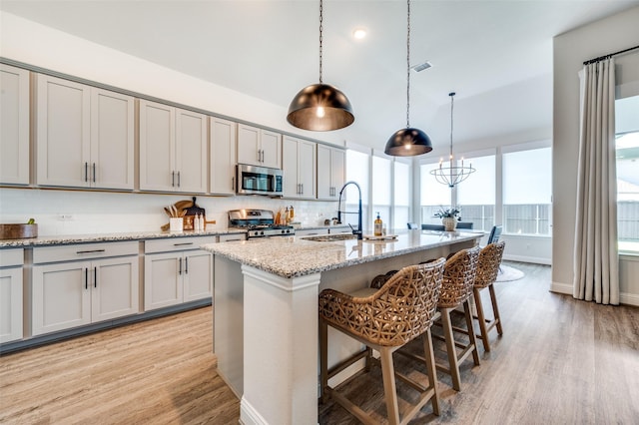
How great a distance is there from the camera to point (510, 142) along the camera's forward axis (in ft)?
20.3

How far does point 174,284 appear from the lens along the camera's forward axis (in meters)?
3.01

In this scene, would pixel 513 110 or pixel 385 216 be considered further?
pixel 385 216

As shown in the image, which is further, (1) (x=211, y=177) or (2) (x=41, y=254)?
(1) (x=211, y=177)

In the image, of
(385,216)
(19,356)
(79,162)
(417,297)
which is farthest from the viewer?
(385,216)

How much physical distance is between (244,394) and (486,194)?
23.3 ft

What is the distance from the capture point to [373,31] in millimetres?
3520

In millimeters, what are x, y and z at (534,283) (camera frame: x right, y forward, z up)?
(3525, 4293, -1170)

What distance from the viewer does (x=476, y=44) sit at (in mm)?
3824

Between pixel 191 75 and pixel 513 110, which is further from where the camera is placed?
pixel 513 110

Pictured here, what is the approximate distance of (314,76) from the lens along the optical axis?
14.0ft

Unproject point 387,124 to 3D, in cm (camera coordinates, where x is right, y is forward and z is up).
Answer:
(158, 606, 204)

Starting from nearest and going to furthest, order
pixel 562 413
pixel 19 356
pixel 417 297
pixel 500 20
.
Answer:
pixel 417 297, pixel 562 413, pixel 19 356, pixel 500 20

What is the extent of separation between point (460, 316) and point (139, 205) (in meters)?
4.07

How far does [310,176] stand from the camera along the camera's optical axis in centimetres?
491

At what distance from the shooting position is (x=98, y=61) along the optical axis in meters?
3.04

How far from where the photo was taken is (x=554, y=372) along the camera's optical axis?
1.92 metres

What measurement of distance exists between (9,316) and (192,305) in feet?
4.88

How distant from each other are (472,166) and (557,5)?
13.1 ft

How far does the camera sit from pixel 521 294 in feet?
12.3

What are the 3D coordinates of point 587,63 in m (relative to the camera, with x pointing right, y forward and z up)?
(3.65, 3.57, 2.03)

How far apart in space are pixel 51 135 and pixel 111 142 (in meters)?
0.46

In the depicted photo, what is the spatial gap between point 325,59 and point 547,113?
489 cm
